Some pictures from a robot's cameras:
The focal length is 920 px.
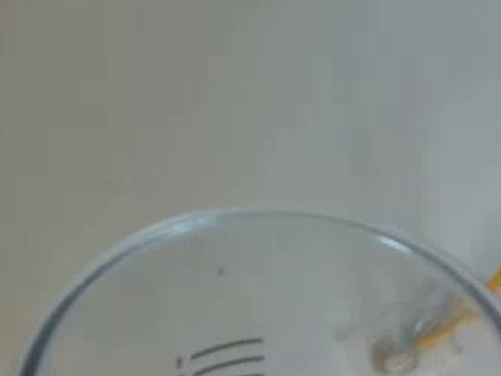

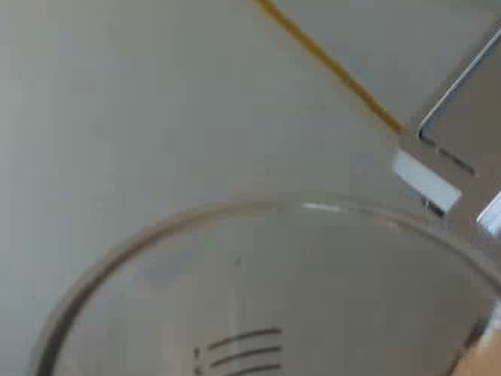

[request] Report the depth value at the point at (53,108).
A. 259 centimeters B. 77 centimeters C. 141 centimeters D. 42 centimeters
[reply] B
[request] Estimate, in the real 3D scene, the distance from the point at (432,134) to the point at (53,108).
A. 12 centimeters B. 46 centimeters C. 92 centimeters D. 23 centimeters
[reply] B
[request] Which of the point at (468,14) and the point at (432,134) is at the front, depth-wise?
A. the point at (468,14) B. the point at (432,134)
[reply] B
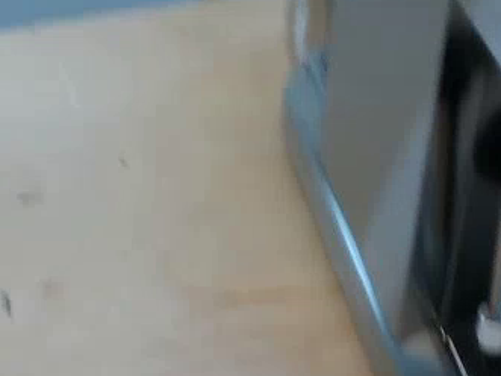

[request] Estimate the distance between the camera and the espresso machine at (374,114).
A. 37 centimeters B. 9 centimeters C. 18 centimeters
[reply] A
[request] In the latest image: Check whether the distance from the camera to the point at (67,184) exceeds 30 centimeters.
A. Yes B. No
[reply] A
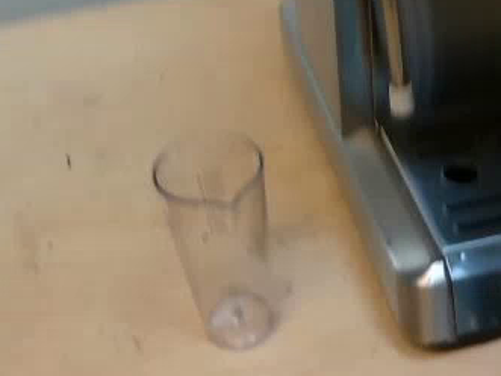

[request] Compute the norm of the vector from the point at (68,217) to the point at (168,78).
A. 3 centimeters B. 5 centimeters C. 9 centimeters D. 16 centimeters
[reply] D
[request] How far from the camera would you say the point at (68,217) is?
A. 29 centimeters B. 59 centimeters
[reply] B
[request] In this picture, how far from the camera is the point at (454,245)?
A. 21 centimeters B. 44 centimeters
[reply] B
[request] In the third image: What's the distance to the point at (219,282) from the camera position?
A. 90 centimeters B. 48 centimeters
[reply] B
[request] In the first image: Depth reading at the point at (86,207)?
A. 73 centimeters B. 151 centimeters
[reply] A
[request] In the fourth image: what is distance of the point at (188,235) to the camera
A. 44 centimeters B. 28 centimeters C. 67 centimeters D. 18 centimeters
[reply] A
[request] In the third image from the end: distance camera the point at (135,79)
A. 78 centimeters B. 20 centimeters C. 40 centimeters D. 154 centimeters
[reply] A
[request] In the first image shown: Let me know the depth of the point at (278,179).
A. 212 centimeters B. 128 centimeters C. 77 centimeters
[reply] C
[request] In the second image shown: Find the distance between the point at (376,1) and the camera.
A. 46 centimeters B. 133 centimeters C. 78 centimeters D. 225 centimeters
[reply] C
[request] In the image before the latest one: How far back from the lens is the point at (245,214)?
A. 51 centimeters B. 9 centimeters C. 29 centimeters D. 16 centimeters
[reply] A
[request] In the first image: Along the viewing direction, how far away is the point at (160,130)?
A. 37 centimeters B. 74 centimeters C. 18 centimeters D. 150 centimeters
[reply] B
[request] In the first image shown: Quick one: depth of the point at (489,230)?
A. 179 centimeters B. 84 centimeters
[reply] B
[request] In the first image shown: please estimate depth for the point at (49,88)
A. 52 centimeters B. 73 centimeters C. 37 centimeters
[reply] B
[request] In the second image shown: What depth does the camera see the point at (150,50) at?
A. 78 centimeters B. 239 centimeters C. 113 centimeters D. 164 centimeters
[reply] A
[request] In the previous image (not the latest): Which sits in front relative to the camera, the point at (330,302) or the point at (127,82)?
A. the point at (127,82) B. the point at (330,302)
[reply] B
